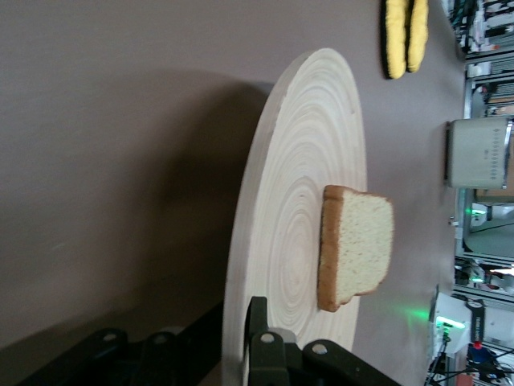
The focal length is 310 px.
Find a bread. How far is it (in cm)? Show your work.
Location: (357, 221)
Endpoints: (352, 296), (360, 192)
Size in pixels = sqrt((360 - 352)^2 + (296 - 192)^2) = 104 px
Real size: about 10.1 cm
Distance = focal length * real size / size in pixels = 310 * 10.1 / 104 = 30.1 cm
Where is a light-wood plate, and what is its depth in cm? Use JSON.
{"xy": [307, 146], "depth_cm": 23.9}
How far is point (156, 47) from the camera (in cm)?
16.6
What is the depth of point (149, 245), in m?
0.171
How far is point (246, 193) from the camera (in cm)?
12.6
